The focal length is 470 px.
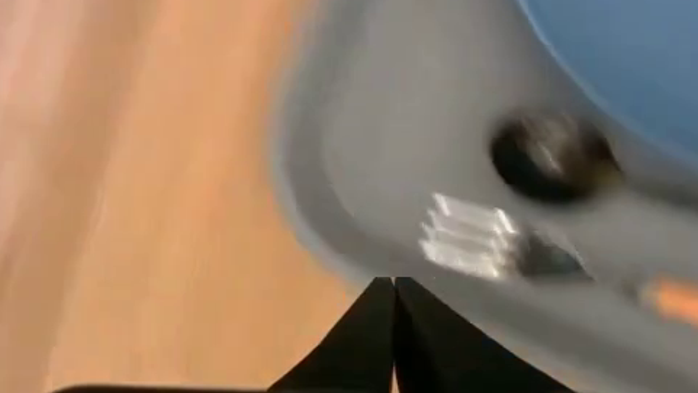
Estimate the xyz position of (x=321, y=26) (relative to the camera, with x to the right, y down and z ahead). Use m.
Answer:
(-0.012, -0.073, 0.204)

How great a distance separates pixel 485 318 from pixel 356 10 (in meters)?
0.143

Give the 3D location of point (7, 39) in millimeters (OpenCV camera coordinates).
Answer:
(-198, -91, 274)

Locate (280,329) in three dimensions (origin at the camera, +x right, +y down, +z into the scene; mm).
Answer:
(-33, 64, 223)

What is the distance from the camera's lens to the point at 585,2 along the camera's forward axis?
193mm

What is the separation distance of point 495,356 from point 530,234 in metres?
0.140

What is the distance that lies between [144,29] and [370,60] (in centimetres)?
12.6

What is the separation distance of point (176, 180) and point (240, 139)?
0.134 ft

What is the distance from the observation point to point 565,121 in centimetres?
19.5

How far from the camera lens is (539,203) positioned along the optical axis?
0.640 ft

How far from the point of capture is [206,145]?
0.782 feet

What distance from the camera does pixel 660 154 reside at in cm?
18.5

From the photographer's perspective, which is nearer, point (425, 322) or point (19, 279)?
point (425, 322)

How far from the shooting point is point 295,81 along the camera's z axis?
206 mm

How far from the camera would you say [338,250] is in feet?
0.661

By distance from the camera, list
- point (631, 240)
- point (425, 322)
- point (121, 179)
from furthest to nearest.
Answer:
point (121, 179) > point (631, 240) > point (425, 322)

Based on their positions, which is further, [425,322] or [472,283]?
[472,283]

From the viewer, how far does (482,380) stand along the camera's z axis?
6.0 centimetres

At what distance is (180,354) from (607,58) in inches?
9.29

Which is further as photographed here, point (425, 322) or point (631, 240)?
point (631, 240)

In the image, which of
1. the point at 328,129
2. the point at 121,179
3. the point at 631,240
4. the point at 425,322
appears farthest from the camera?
the point at 121,179

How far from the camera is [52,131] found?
0.860ft
